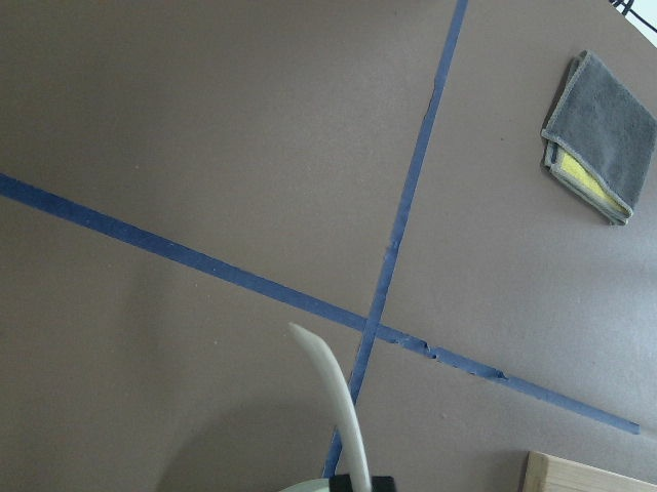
point (301, 294) z distance from camera: 12 inches.
range point (301, 294) to point (402, 93): 7 inches.
range point (201, 167) to point (570, 26): 15 inches.
camera-to-point (100, 293) distance: 10 inches.
nearer the camera, point (570, 26) or point (402, 93): Point (402, 93).
closer to camera (point (201, 167) vs point (436, 278)): Point (201, 167).
point (501, 129) depth (from camera): 16 inches.
